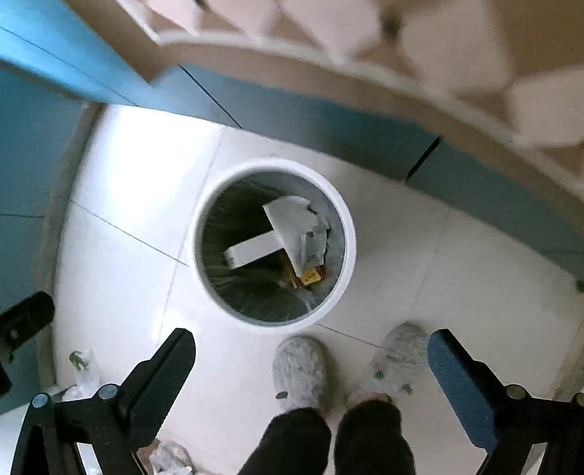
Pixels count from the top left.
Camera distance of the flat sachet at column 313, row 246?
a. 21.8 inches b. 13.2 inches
a.
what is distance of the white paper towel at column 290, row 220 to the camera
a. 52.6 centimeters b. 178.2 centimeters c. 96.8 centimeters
a.
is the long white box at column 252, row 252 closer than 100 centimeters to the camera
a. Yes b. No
a.
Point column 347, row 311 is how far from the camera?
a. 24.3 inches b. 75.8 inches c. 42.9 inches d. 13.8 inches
a.
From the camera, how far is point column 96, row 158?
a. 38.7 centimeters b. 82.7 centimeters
b.
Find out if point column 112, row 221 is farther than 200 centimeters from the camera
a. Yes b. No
b.
